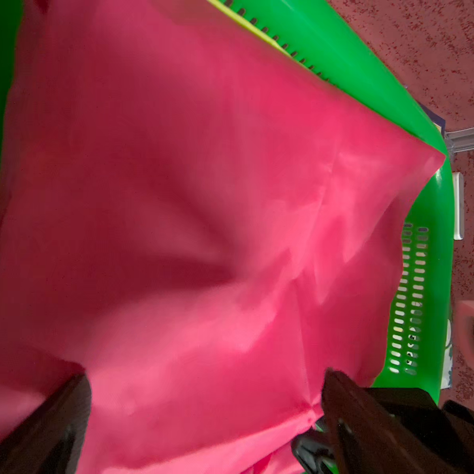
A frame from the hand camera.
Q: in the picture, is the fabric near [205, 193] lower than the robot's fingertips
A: no
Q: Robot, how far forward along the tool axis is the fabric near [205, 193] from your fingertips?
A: roughly 4.0 centimetres
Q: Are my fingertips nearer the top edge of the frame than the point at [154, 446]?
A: yes
